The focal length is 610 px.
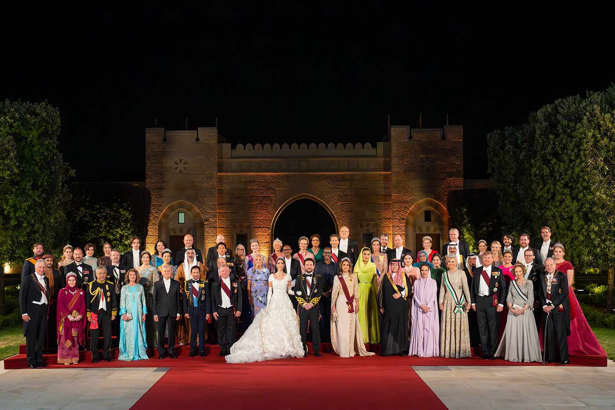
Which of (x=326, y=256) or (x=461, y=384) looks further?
(x=326, y=256)

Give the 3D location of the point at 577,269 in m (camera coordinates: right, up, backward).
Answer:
(6.58, -1.58, -14.75)

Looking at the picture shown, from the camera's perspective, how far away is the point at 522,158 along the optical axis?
53.4ft

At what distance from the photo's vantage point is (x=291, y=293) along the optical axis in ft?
32.6

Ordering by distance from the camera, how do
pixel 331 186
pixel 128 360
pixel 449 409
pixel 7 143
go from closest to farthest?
pixel 449 409 → pixel 128 360 → pixel 7 143 → pixel 331 186

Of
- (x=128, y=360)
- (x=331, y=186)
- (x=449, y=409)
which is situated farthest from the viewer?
(x=331, y=186)

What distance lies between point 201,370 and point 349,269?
9.51 feet

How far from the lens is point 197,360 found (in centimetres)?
959

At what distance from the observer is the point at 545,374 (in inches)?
334

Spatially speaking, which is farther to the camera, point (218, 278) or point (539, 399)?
point (218, 278)

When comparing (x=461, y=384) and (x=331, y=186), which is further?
(x=331, y=186)

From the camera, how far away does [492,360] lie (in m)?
9.59

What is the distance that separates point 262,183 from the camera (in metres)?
24.8

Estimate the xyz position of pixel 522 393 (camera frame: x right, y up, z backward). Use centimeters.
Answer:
(260, -229, -734)

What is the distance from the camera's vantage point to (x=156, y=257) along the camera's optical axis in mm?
10828

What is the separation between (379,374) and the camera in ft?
27.7

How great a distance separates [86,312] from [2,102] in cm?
858

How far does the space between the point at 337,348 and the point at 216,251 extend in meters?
2.95

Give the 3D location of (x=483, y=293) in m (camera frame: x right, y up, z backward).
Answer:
(2.85, -1.43, -9.78)

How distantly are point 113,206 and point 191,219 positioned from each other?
3798 mm

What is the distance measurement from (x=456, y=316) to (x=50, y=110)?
12.1 meters

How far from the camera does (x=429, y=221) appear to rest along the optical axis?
24.9m

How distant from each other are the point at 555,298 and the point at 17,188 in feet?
41.9
